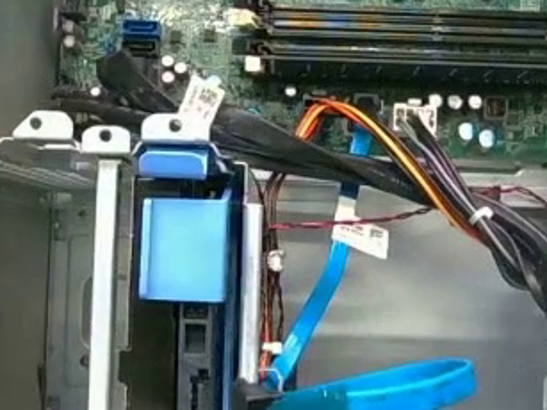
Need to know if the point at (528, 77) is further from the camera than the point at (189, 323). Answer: Yep.
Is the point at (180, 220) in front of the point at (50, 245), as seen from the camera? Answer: Yep.
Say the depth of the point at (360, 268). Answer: 33.8 cm.
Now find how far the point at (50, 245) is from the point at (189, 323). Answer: 17.1 cm.
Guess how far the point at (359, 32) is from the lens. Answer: 31.7 cm.
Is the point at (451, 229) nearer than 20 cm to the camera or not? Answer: Nope.
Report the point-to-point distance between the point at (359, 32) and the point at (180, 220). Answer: 17.0 cm.
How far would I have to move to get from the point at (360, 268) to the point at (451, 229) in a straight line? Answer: 4.8 cm.
